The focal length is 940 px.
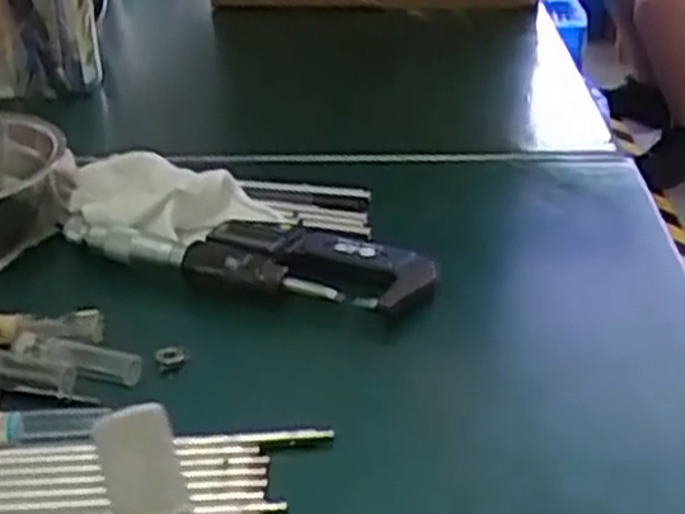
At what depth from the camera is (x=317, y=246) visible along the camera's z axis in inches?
17.74

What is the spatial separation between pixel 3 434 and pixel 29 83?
1.195 feet

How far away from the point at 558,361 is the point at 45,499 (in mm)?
214

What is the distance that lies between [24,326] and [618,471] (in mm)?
248

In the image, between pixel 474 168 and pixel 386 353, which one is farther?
pixel 474 168

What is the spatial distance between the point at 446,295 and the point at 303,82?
628mm

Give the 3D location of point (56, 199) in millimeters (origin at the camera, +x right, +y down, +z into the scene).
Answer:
(-146, -30, 478)

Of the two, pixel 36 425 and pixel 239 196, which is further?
pixel 239 196

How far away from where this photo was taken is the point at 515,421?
1.232ft

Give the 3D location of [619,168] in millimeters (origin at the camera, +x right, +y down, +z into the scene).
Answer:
(157, -50, 538)

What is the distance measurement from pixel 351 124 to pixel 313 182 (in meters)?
0.579

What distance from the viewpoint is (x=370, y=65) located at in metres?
0.922

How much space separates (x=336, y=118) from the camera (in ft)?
3.548

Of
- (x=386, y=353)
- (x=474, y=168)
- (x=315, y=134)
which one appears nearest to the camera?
(x=386, y=353)

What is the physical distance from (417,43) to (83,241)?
458 mm

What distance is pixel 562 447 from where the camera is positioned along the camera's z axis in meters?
0.364

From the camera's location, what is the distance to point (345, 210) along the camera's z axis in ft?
1.622

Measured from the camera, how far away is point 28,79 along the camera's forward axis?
64.4 centimetres

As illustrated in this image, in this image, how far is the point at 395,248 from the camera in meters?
0.444

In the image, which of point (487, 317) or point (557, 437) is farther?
point (487, 317)

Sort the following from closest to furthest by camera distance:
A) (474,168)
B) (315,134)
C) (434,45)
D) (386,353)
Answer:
(386,353) → (474,168) → (434,45) → (315,134)

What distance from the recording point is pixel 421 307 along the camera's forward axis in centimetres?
42.1

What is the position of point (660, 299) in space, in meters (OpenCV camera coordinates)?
(0.142, 0.019, 0.426)
